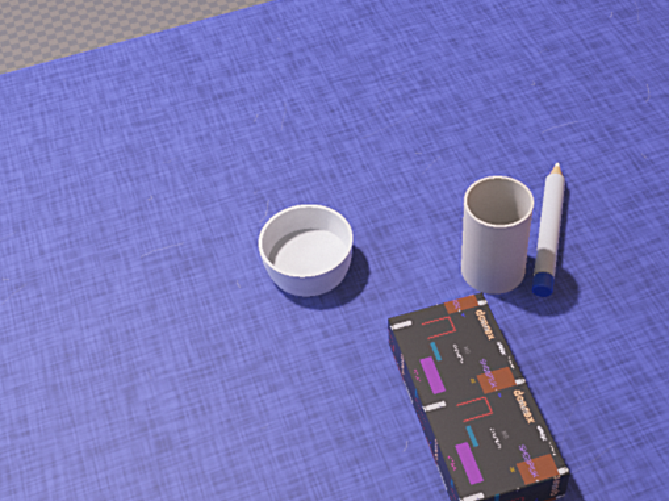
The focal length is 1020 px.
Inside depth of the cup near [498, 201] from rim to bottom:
77 millimeters
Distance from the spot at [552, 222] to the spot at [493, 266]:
82 millimeters
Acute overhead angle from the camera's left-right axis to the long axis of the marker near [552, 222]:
77 deg
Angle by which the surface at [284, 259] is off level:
0 deg
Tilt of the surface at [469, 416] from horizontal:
0 deg
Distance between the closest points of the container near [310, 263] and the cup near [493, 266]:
88 millimeters
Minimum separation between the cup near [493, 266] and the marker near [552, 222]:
7 millimeters
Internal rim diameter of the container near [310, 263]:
71 millimeters
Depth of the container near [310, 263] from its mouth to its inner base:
24 millimeters
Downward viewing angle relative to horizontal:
50 deg
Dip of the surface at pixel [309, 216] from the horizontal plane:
85 deg
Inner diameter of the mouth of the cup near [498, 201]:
48 millimeters
